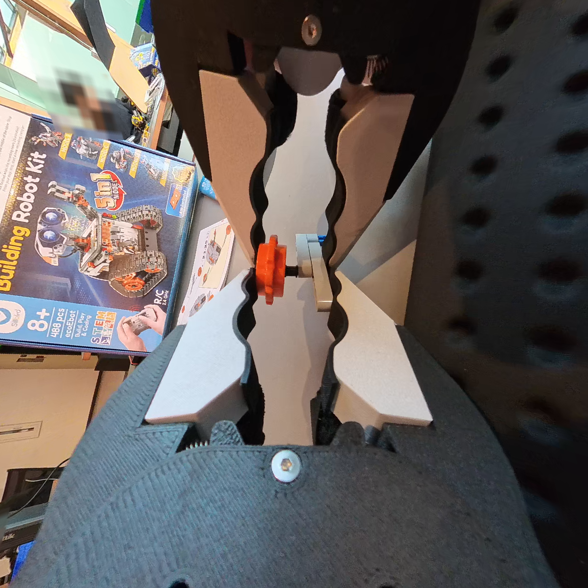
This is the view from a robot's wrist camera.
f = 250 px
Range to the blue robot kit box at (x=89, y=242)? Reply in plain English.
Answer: The photo places the blue robot kit box at (x=89, y=242) at a depth of 35.9 cm.
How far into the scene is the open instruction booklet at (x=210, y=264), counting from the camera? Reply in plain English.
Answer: Along the camera's viewing axis, the open instruction booklet at (x=210, y=264) is 34.4 cm out.
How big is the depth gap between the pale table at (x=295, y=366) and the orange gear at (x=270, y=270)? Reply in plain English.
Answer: How much farther the pale table at (x=295, y=366) is than the orange gear at (x=270, y=270) from the camera: 6.1 cm.
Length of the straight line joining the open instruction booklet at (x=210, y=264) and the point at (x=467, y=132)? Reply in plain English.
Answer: The estimated distance from the point at (x=467, y=132) to the open instruction booklet at (x=210, y=264) is 30.7 cm.
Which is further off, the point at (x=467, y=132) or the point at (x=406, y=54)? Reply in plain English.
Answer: Looking at the point at (x=467, y=132) and the point at (x=406, y=54), the one further back is the point at (x=467, y=132).
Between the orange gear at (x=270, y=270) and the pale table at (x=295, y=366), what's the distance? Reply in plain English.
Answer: The orange gear at (x=270, y=270) and the pale table at (x=295, y=366) are 9.1 cm apart.
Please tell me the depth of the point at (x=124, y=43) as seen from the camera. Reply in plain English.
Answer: Along the camera's viewing axis, the point at (x=124, y=43) is 219.1 cm out.
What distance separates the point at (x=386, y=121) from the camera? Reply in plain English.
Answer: Along the camera's viewing axis, the point at (x=386, y=121) is 9.0 cm out.
